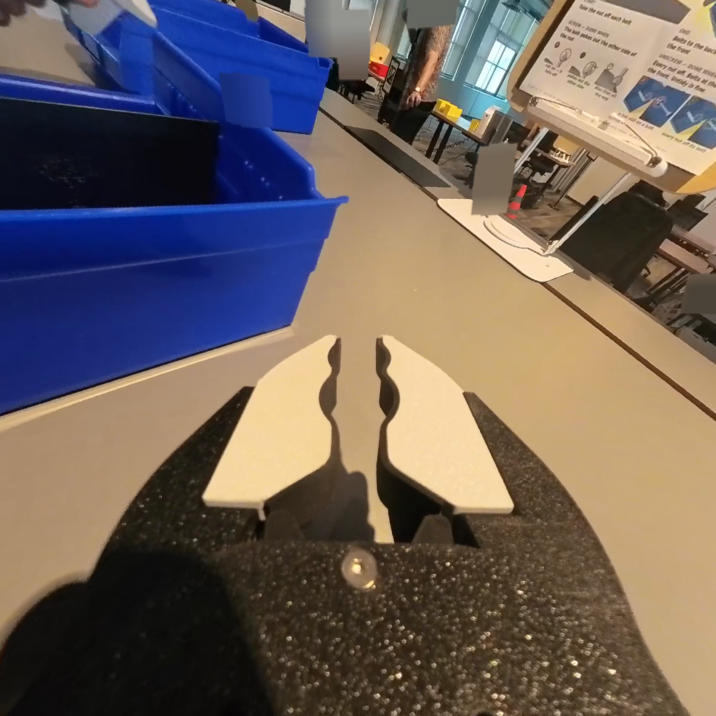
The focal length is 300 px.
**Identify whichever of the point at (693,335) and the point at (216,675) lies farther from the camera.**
The point at (693,335)

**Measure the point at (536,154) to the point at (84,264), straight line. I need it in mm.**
6347 millimetres

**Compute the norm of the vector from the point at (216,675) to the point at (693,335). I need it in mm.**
2515 millimetres

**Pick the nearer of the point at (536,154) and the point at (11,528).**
The point at (11,528)

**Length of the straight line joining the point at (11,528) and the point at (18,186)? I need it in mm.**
197 millimetres

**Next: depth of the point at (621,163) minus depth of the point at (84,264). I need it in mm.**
301 millimetres

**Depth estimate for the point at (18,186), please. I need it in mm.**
183 millimetres

